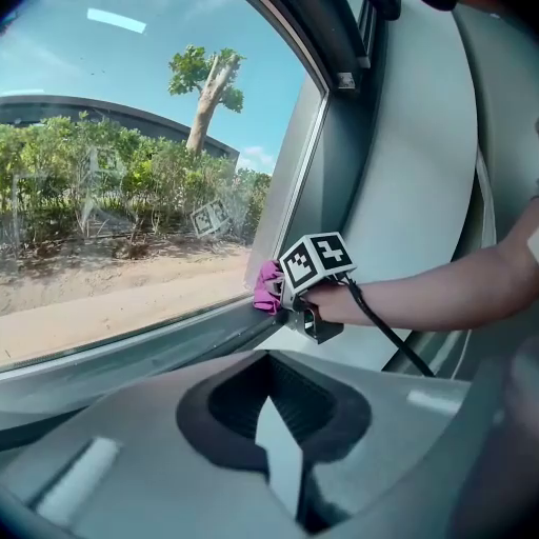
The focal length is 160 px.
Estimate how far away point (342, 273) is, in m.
0.198
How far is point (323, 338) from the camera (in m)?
0.247
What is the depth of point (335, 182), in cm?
30.6
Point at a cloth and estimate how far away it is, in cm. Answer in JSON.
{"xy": [268, 281], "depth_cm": 33.5}
